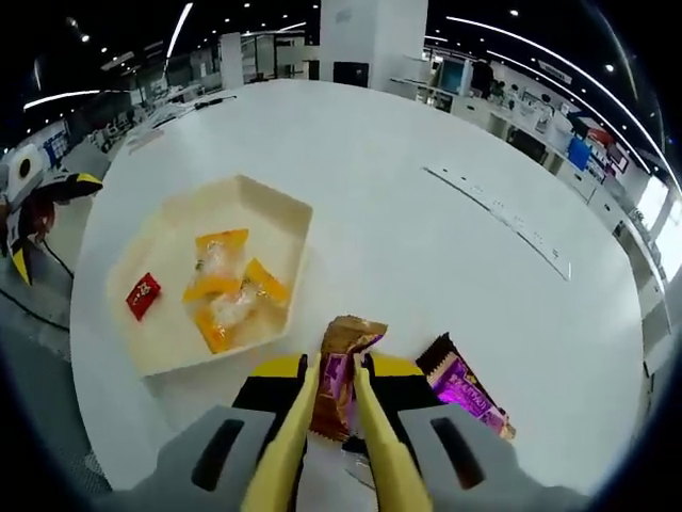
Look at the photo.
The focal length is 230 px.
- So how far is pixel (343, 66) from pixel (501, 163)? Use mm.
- 2526 mm
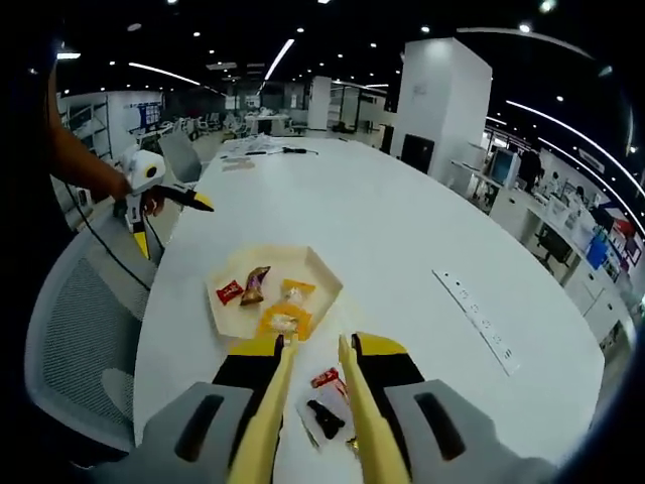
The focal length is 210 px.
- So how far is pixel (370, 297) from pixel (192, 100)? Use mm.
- 7799 mm
